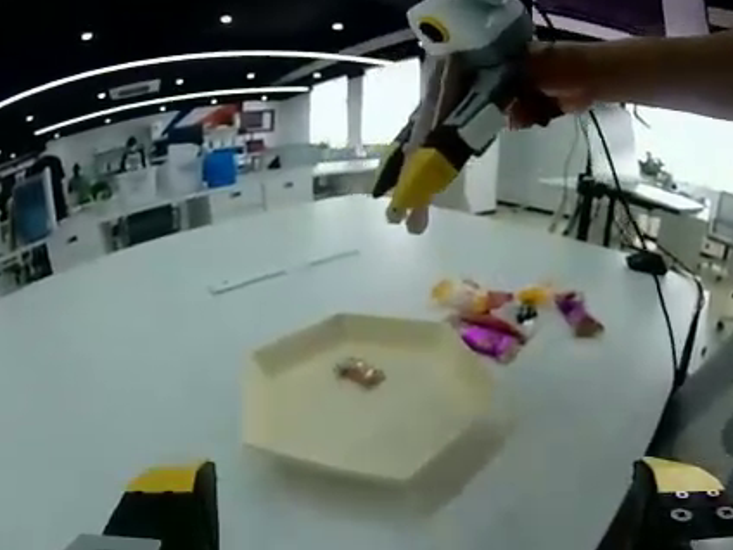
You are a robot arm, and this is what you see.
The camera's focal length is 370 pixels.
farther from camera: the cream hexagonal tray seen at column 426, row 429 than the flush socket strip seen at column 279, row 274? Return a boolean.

False

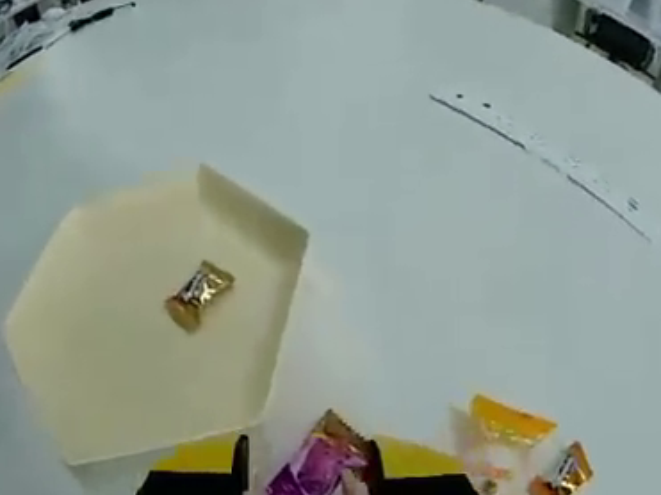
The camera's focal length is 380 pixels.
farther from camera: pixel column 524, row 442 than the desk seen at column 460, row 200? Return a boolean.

False

